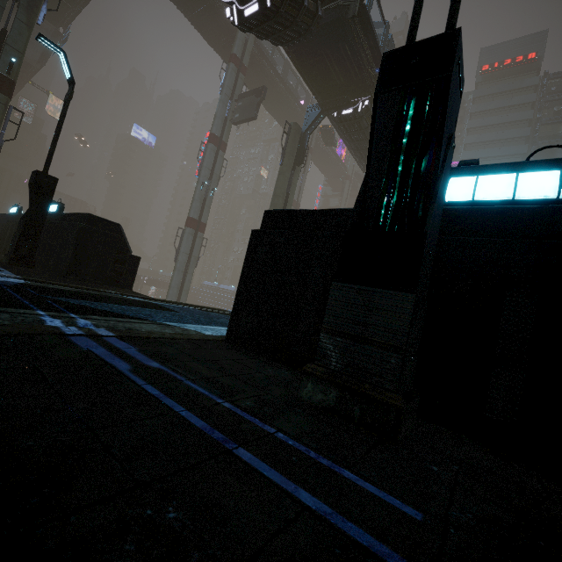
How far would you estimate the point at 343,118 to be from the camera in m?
21.9

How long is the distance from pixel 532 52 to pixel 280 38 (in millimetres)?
58532

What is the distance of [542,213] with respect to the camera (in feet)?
7.71

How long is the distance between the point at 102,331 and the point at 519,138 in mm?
64165

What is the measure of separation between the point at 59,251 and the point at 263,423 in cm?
951

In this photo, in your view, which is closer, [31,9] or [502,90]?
[31,9]

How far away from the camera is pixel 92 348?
7.53 feet

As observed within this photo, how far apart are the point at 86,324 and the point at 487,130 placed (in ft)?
215

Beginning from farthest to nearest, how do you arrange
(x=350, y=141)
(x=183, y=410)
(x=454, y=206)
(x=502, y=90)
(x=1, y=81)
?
(x=502, y=90) > (x=350, y=141) > (x=1, y=81) > (x=454, y=206) > (x=183, y=410)

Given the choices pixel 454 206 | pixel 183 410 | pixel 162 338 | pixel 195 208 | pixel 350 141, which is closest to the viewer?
pixel 183 410

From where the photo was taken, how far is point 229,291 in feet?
208

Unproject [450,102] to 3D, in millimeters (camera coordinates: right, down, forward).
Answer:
(1298, -1365, 2146)

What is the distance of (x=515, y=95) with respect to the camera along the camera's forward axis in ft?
156

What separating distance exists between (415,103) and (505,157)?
60.1 m

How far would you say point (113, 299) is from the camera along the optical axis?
5953mm

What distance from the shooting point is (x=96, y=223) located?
832 centimetres

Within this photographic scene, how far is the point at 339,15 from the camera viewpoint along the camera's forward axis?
15750 mm

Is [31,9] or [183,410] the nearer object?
[183,410]

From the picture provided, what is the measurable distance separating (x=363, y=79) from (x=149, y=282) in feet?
184

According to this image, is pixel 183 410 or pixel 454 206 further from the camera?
pixel 454 206

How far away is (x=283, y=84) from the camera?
38.3 meters

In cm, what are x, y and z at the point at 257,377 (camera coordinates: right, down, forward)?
(-21, 88, 258)

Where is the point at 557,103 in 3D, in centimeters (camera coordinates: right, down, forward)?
(4561, -2937, 4641)
